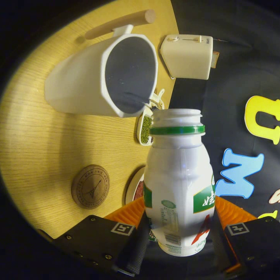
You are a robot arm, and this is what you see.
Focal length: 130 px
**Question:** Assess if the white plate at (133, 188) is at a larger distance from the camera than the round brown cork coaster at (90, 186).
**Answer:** yes

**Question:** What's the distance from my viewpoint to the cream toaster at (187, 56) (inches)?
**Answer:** ~11.7in

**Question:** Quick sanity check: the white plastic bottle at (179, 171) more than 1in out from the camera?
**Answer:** yes

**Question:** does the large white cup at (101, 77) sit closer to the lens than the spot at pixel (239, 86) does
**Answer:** yes

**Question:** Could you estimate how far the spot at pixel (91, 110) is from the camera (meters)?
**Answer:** ~0.092m

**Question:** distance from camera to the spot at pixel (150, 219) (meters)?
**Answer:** ~0.091m

